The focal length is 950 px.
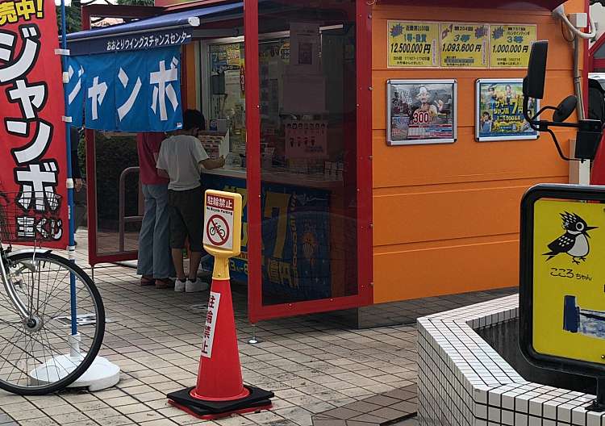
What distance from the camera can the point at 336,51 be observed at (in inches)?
301

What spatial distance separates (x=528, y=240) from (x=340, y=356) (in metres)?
3.34

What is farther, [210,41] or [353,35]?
[210,41]

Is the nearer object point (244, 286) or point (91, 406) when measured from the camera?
point (91, 406)

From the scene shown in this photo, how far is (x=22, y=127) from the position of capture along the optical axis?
593 cm

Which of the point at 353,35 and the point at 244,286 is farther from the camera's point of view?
the point at 244,286

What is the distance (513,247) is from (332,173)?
6.45ft

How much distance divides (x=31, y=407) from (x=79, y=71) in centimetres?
427

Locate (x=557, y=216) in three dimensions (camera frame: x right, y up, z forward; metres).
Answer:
(1.01, -0.01, 3.77)

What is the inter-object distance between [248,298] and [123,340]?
3.54 ft

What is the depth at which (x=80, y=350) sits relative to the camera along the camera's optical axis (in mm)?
6246

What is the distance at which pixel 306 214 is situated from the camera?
7.73m

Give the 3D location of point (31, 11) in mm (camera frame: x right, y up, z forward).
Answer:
(-1684, 1248, 5914)

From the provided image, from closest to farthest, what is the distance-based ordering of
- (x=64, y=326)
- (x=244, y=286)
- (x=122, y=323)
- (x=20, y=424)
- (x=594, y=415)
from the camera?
(x=594, y=415)
(x=20, y=424)
(x=64, y=326)
(x=122, y=323)
(x=244, y=286)

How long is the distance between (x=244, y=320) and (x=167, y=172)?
1962 millimetres

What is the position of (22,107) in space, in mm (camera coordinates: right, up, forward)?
(-1738, 653, 5910)

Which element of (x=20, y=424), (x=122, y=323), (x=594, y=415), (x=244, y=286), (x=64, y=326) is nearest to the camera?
(x=594, y=415)

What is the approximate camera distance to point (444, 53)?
26.4ft

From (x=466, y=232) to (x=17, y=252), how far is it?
3929 mm

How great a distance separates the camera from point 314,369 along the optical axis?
6.62 metres

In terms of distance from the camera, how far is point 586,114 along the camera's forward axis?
8938 millimetres

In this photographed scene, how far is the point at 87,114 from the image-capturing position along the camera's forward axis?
29.8 feet

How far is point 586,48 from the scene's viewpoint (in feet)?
29.1
